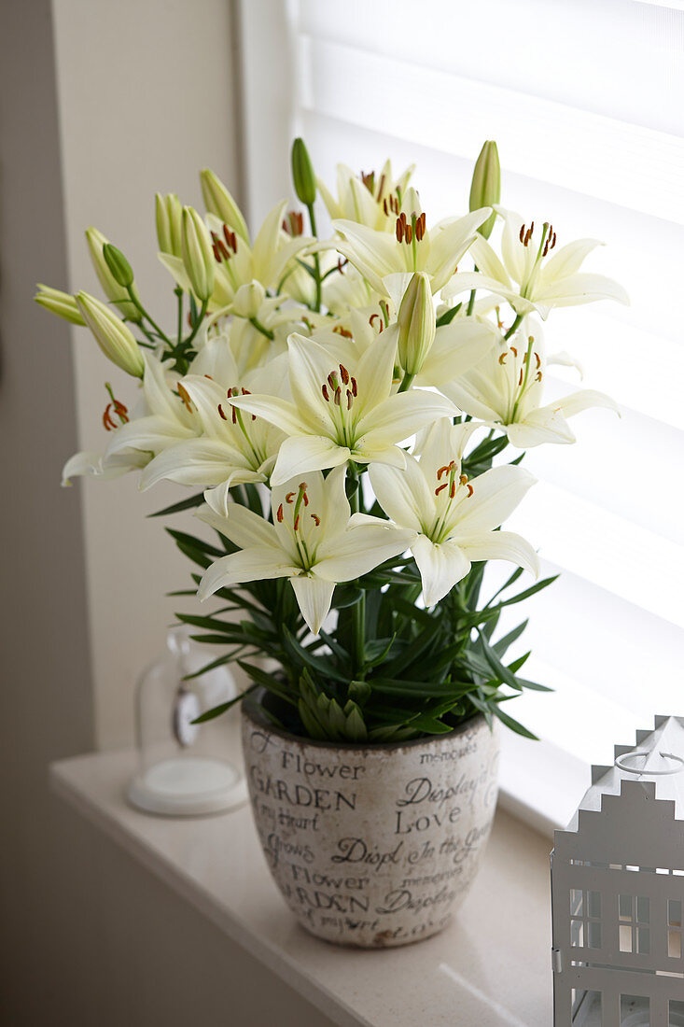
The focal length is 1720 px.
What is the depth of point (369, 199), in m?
1.204
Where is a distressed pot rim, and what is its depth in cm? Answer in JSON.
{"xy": [267, 725], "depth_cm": 126.5}
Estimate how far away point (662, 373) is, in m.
1.281
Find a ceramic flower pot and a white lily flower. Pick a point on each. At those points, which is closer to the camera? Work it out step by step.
Ceramic flower pot: pixel (371, 825), depth ≈ 122.7 cm
White lily flower: pixel (343, 410), depth ≈ 107.1 cm
Compare the depths: 107.1 < 122.7
Closer to the camera: white lily flower
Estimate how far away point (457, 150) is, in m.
1.443
